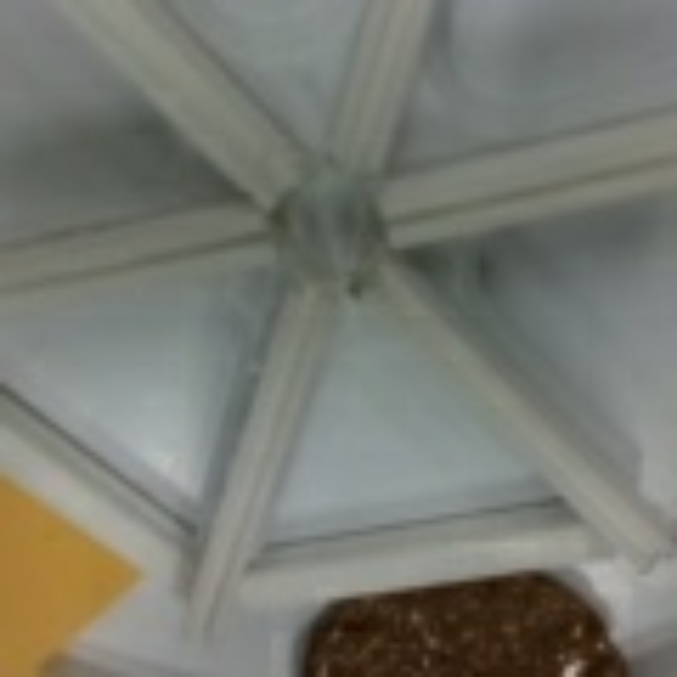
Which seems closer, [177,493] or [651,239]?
[651,239]

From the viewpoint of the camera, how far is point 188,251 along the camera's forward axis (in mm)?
133

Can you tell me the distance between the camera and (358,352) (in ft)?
0.531

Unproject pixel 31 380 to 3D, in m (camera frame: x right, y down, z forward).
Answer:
(-0.065, 0.003, 0.168)

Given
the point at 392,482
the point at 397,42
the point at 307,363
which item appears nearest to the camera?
the point at 397,42

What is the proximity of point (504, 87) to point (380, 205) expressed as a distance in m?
0.028

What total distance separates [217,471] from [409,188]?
7.5 centimetres

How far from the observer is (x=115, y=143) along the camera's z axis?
13.8 cm

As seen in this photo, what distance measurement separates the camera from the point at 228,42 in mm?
129

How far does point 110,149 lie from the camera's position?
139mm

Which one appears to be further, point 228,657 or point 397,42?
point 228,657

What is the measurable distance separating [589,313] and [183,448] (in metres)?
0.084

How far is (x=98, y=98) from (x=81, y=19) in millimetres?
17

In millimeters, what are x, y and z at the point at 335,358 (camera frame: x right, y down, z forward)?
(-6, -1, 162)

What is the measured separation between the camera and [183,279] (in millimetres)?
135

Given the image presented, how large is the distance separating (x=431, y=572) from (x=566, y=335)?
57mm

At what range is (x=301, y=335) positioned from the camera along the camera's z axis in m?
0.139

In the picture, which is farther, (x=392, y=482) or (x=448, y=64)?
(x=392, y=482)

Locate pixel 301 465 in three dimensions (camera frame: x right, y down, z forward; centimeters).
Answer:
(-1.3, 2.1, 17.6)

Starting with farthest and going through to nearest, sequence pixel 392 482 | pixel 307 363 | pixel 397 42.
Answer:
1. pixel 392 482
2. pixel 307 363
3. pixel 397 42

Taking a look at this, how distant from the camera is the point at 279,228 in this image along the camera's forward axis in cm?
13.6

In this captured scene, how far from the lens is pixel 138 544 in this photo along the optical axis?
17.8 centimetres
